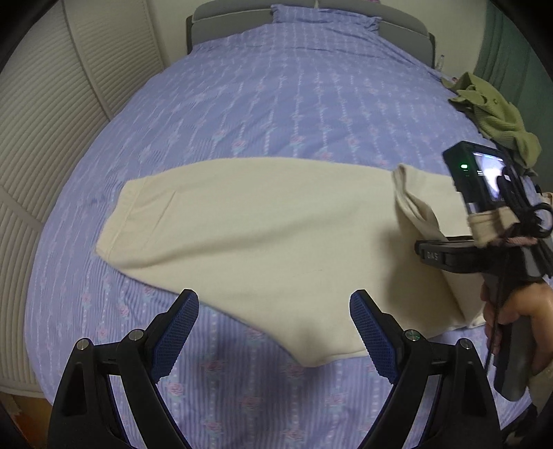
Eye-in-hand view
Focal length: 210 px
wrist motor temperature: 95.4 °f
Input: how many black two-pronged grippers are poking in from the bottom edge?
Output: two
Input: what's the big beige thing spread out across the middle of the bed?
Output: it's a piece of clothing that looks like a pair of pants.
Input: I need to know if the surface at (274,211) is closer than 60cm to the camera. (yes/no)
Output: yes
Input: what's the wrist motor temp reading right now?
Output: 95.4 °f
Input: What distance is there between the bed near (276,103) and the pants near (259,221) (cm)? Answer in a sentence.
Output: The 3D distance between the bed near (276,103) and the pants near (259,221) comes to 30.8cm.
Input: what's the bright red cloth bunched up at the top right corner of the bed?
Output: the bunched-up cloth there is olive green, not red.
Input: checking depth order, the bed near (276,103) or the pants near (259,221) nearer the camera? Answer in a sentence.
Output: Comparing how far the bed near (276,103) and the pants near (259,221) are from the camera, the nearer is the pants.
